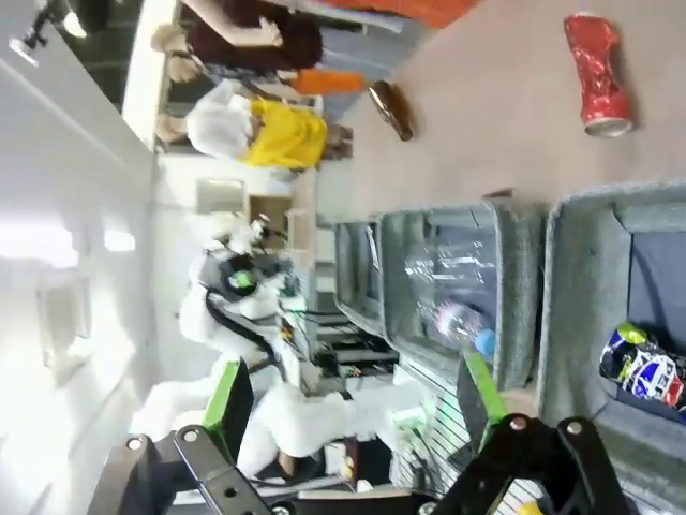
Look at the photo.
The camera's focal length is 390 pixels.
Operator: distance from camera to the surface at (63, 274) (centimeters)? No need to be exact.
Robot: 250 cm
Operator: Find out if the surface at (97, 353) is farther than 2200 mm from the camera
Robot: yes
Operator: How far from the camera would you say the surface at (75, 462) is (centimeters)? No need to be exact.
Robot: 228 cm
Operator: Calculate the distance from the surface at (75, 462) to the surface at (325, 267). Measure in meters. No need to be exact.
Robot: 2.61 m
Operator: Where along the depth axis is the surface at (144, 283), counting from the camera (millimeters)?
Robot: 4631 mm
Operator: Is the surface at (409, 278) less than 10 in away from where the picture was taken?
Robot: no
